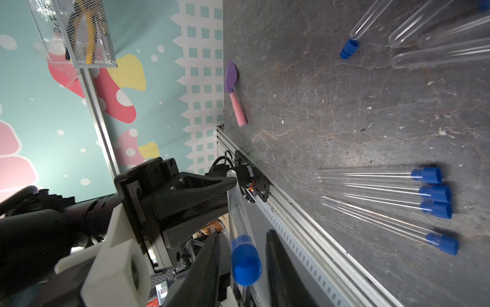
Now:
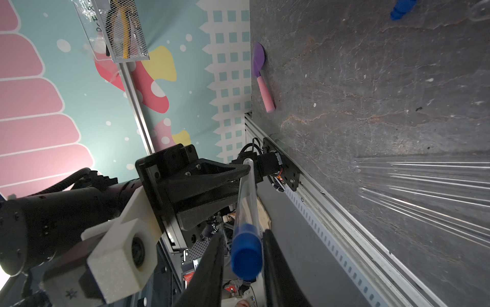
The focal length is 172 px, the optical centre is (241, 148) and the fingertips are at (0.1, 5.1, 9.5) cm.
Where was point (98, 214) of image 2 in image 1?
[58, 242]
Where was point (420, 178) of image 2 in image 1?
[366, 186]
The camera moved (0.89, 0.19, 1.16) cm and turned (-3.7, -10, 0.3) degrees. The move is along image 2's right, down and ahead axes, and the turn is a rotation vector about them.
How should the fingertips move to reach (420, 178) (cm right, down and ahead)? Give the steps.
Match in image 1: (366, 186)
Lens distortion: small
Without the rotation = (366, 186) rotated by (3.7, 10, -0.3) degrees = (417, 179)
Parallax in x = 417 - 420 = -3 px, too small to triangulate
Depth: about 20.2 cm
Right of the camera: about 21.2 cm
Down from the camera: about 3.3 cm
From the fingertips = (right, down, depth) - fingertips = (21.2, 3.3, 20.2) - (0.1, 5.1, 9.5) = (21.1, -1.8, 10.7) cm
Between the fingers? no
